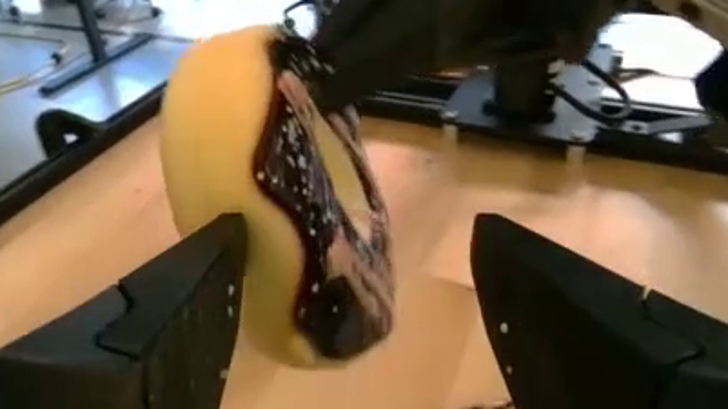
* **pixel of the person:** Not visible
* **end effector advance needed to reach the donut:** 1 centimetre
